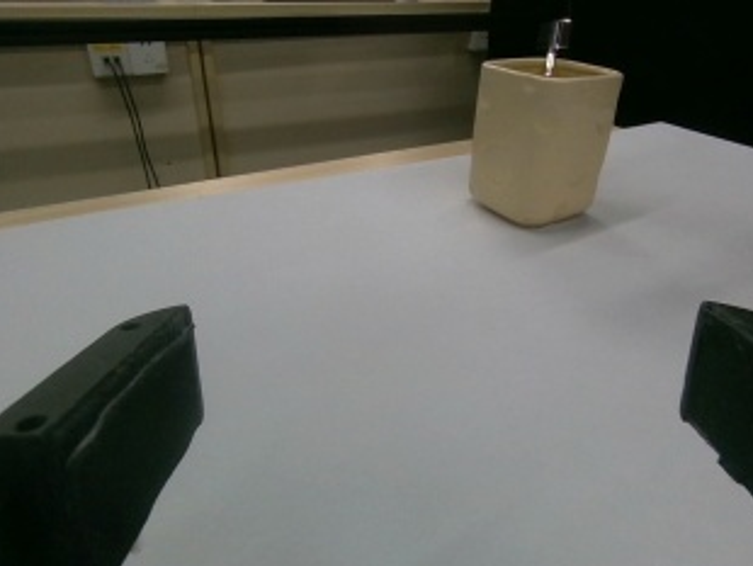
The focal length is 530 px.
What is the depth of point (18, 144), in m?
1.225
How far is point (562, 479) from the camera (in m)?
0.207
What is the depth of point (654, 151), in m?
0.581
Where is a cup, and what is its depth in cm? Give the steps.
Location: (542, 142)
Edge pixels: (521, 225), (551, 77)
Size in pixels = sqrt((551 - 521)**2 + (225 - 77)**2) = 151 px
Actual size ~ 10.5 cm
Depth = focal length * actual size / size in pixels = 530 * 10.5 / 151 = 36.9 cm
